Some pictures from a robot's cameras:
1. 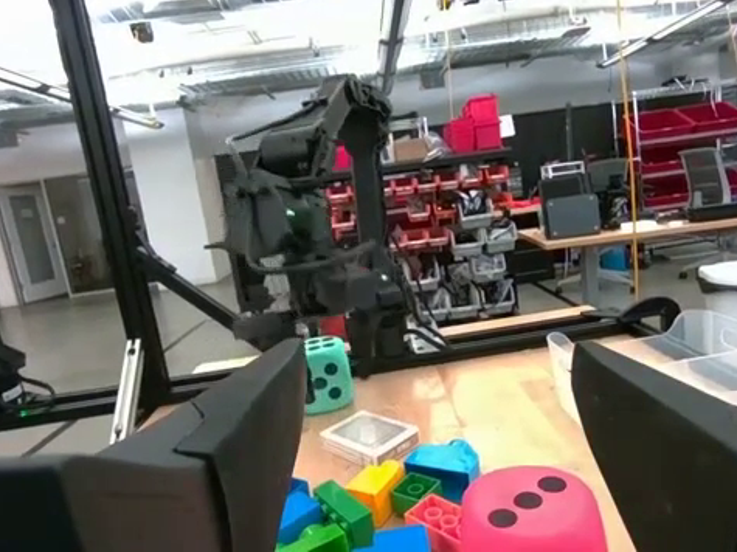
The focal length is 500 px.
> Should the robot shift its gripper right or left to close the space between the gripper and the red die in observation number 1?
right
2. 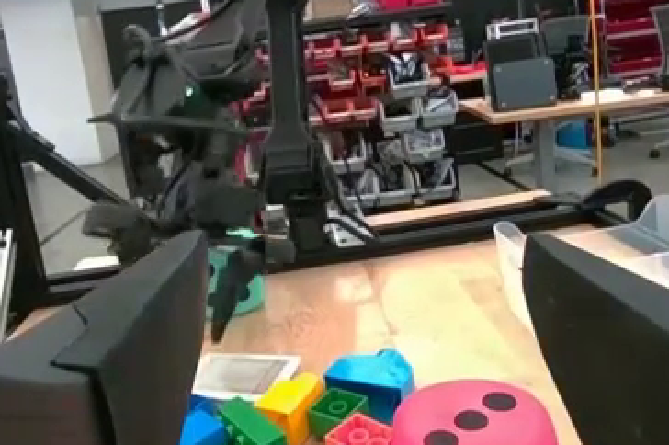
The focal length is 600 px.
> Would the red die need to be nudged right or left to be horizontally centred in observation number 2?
left
